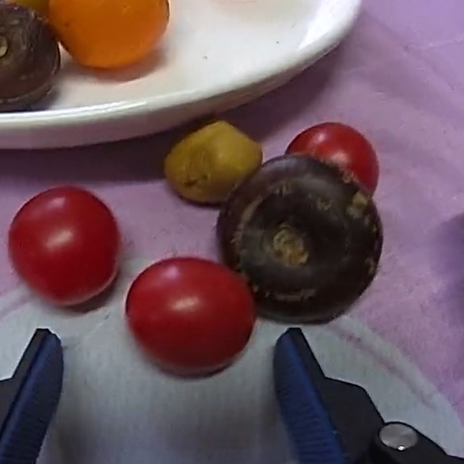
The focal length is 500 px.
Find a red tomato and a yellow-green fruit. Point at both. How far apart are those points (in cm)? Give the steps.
Red tomato: pixel (191, 315), depth ≈ 10.9 cm
Yellow-green fruit: pixel (213, 162), depth ≈ 14.0 cm
Gap across the image ≈ 3.8 cm
Depth gap = 14.0 - 10.9 = 3.1 cm
Straight-line distance = sqrt(gap across the image^2 + depth gap^2) = sqrt(3.8^2 + 3.1^2) = 4.9 cm
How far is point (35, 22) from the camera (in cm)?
15.7
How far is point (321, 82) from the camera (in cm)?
19.0
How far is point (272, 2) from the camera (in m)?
0.219
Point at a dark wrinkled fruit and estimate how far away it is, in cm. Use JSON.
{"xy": [1, 55], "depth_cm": 15.4}
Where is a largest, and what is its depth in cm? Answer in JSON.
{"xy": [107, 6], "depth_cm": 15.8}
